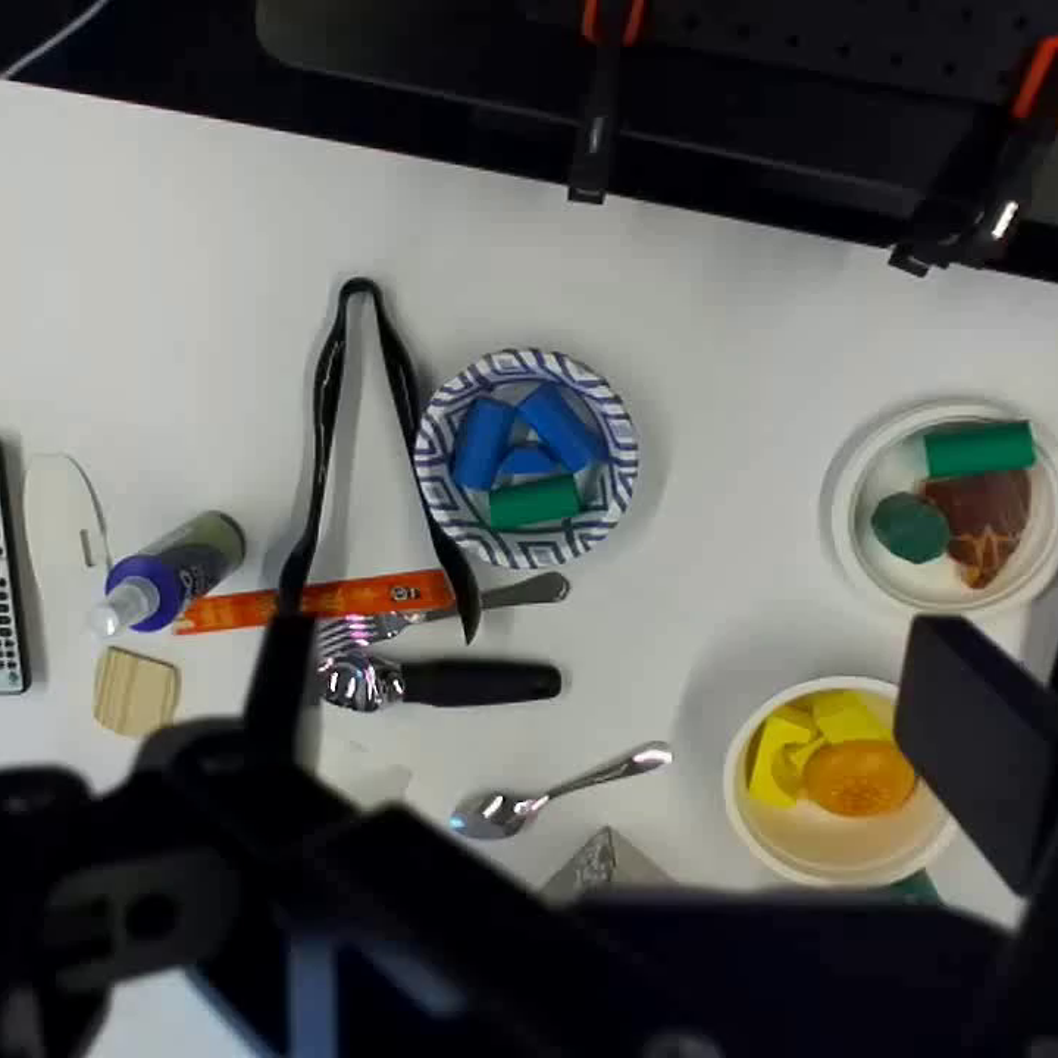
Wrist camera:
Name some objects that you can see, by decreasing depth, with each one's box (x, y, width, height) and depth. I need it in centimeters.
1. metal spoon: [450, 741, 223, 100], 81.9 cm
2. metal fork: [314, 572, 256, 86], 81.8 cm
3. black tongs: [278, 278, 204, 364], 75.6 cm
4. white bowl: [721, 676, 236, 212], 75.4 cm
5. blue block: [498, 444, 69, 34], 74.5 cm
6. yellow block: [748, 707, 70, 101], 74.3 cm
7. green cylinder: [488, 475, 92, 55], 74.3 cm
8. blue block: [451, 397, 65, 94], 73.9 cm
9. patterned paper bowl: [413, 348, 228, 221], 73.1 cm
10. yellow block: [810, 691, 82, 54], 73.0 cm
11. blue block: [517, 382, 90, 91], 72.7 cm
12. green cylinder: [923, 422, 113, 57], 69.8 cm

